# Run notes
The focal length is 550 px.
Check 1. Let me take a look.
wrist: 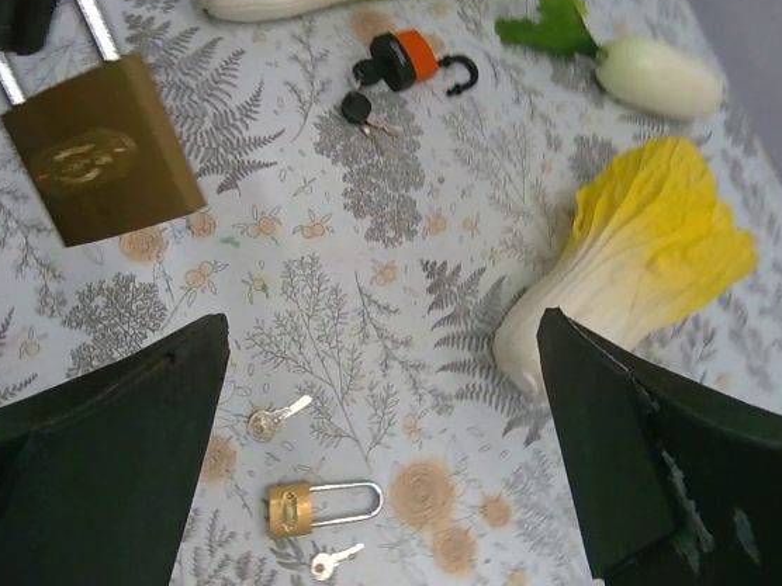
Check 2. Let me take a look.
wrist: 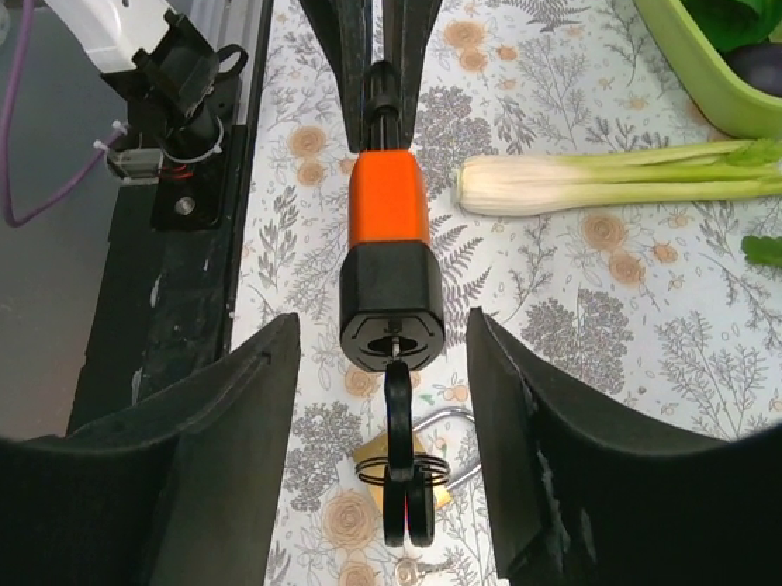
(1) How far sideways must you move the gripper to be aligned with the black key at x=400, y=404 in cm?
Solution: 0.4cm right.
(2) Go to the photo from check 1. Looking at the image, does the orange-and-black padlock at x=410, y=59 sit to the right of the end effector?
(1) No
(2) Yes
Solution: (2) Yes
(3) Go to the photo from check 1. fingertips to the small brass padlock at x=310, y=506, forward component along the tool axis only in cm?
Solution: 1.8cm.
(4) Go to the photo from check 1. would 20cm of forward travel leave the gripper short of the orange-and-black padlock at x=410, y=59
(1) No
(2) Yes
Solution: (2) Yes
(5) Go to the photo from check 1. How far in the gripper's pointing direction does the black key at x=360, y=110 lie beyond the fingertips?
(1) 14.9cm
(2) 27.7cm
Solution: (2) 27.7cm
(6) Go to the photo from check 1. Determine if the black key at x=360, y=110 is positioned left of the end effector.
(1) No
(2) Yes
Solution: (2) Yes
